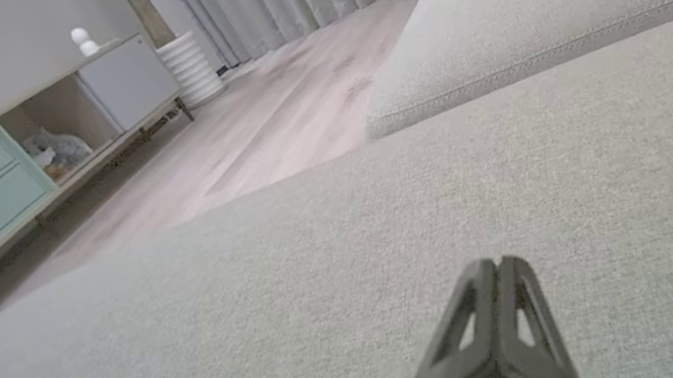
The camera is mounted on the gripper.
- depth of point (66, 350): 42.6 centimeters
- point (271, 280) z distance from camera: 33.5 centimeters
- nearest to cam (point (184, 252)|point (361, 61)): point (184, 252)
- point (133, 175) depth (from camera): 285.2 centimeters
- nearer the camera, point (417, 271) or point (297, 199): point (417, 271)
